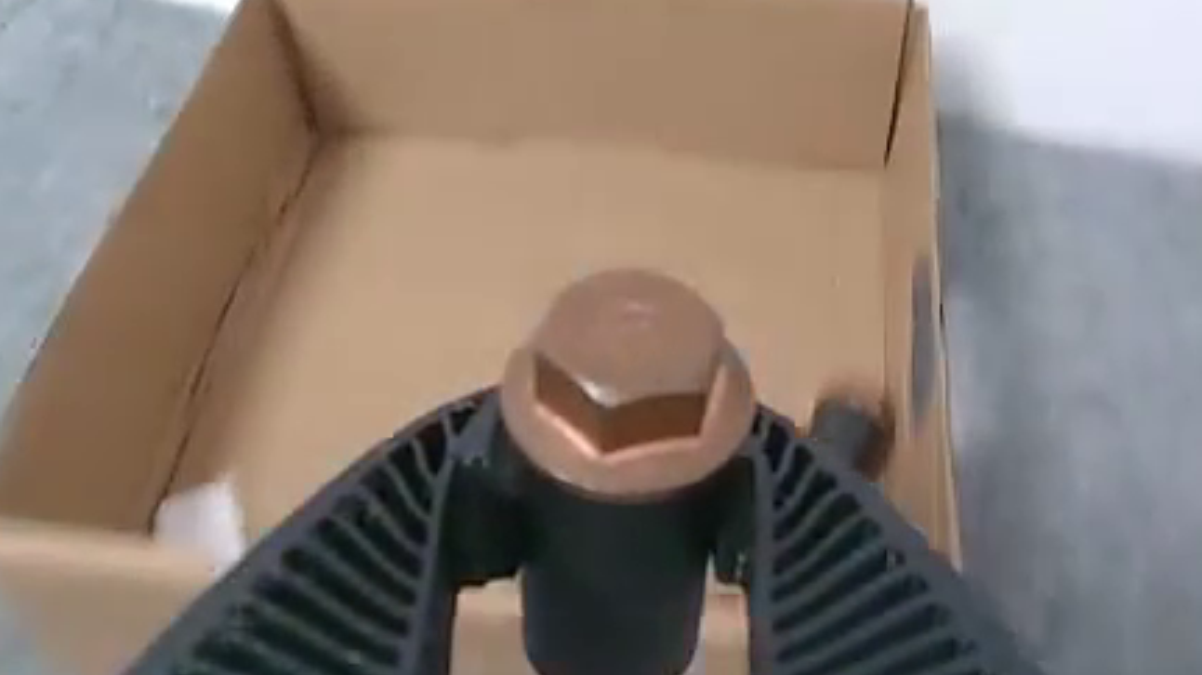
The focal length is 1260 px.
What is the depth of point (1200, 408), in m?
0.338
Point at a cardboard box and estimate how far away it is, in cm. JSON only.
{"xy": [402, 152], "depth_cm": 40.2}
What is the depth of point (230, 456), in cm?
33.4
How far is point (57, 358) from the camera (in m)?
0.275
